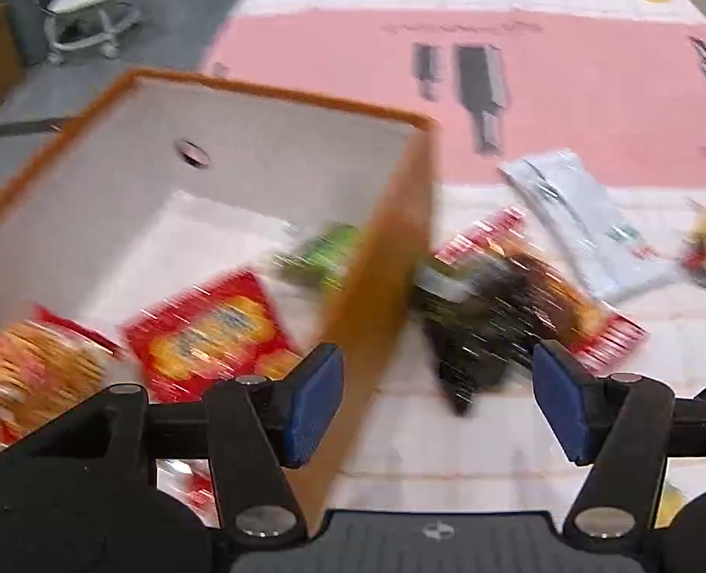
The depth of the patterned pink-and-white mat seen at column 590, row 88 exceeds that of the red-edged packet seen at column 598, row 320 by 0.146 metres.
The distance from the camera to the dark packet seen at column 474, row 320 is 0.300 metres.
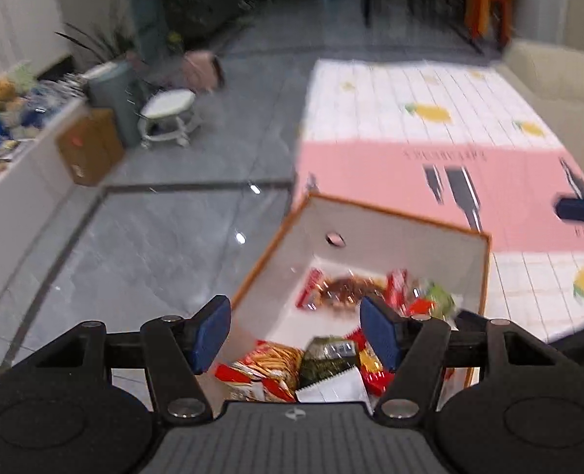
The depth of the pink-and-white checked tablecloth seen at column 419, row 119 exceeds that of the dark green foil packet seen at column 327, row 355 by 0.372 metres.
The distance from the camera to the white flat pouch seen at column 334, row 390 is 0.302 metres.
